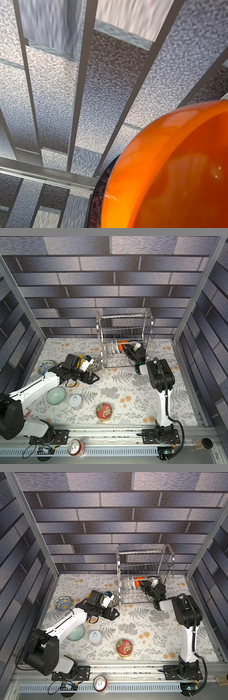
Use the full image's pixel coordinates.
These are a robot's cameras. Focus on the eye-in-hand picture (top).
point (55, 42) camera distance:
32 cm
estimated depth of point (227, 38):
26 cm
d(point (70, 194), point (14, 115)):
40 cm
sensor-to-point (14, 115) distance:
50 cm
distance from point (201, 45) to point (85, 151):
41 cm
